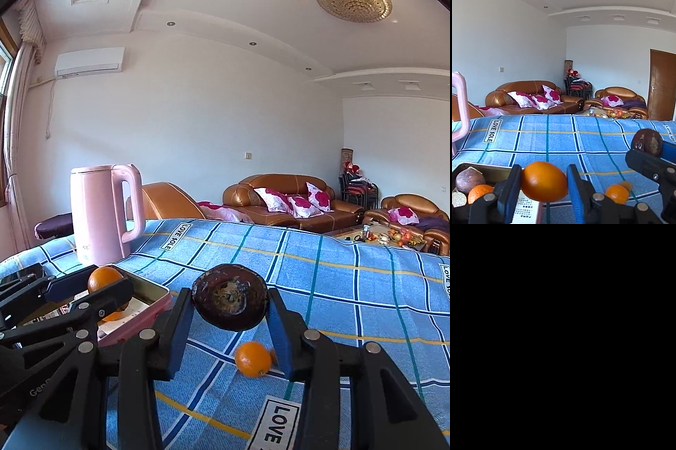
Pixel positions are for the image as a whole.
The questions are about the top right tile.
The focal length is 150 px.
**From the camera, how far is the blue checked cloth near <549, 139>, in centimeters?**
38.3 cm from the camera.

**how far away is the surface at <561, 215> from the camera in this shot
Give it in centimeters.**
Roughly 17.5 cm.

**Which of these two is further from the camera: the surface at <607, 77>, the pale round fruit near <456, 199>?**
The surface at <607, 77> lies farther out.

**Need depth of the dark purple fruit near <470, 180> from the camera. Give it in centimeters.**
16.5 cm from the camera.

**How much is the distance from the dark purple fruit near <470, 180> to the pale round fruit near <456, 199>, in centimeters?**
approx 3.7 cm

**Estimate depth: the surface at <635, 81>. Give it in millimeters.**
Approximately 3809 mm.

